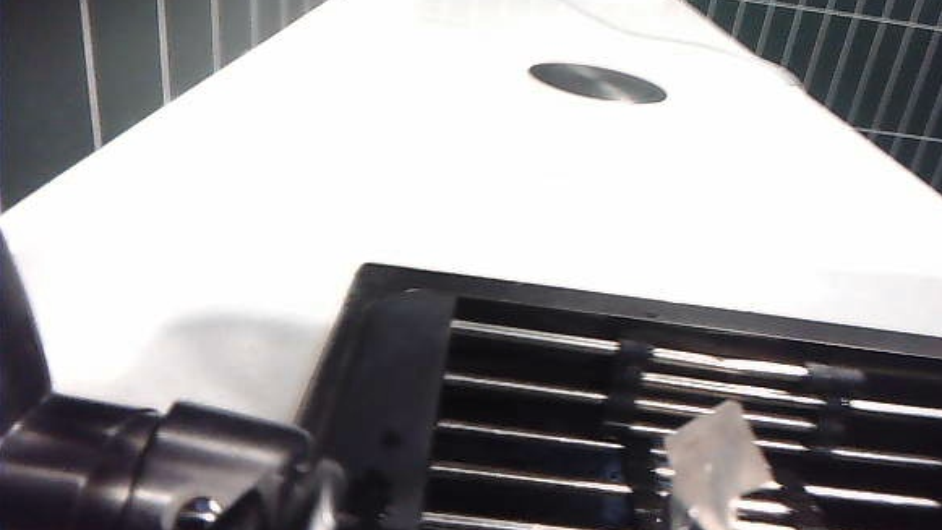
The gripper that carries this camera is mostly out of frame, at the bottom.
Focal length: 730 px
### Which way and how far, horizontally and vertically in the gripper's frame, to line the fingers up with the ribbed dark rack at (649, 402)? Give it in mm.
Right 69 millimetres, then down 189 millimetres.

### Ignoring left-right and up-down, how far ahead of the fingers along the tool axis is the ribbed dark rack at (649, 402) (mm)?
Roughly 229 millimetres.

